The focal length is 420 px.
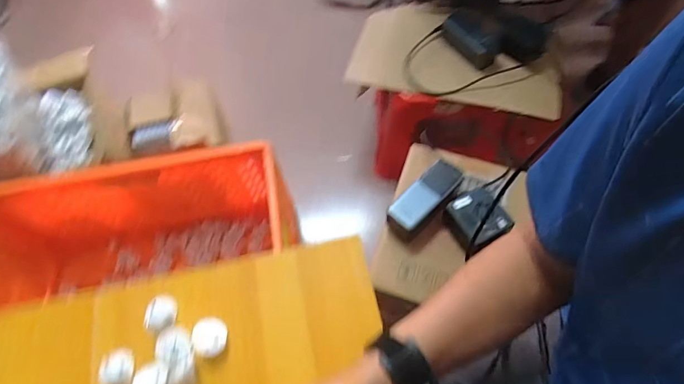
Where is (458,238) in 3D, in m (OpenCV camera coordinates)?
(0.182, 0.072, 0.649)

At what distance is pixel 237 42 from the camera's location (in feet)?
4.506

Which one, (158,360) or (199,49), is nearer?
(158,360)

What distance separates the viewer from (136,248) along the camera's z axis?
39.33 inches

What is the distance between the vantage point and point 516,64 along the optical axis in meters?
0.828

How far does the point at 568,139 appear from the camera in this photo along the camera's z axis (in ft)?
1.090

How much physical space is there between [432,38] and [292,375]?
2.449 ft

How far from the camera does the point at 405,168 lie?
73.6 centimetres

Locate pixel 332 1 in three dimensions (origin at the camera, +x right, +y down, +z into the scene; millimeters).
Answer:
(-30, -578, 1270)

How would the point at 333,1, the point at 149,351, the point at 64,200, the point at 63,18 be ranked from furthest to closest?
the point at 63,18, the point at 333,1, the point at 64,200, the point at 149,351

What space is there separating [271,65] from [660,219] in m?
1.382

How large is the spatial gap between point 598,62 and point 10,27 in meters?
1.777

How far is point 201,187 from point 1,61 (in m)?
0.448

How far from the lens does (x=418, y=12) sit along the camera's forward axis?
2.993ft

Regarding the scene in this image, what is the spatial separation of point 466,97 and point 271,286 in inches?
22.35

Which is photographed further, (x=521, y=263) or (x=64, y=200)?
(x=64, y=200)

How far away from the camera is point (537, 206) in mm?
373

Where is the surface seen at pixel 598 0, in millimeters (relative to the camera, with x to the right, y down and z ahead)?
(674, -504, 1104)

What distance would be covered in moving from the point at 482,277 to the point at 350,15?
1.147 meters

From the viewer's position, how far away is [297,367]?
424 mm

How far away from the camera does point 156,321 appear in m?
0.426

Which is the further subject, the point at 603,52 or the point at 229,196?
the point at 603,52

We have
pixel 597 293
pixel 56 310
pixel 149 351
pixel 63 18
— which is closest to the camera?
pixel 597 293
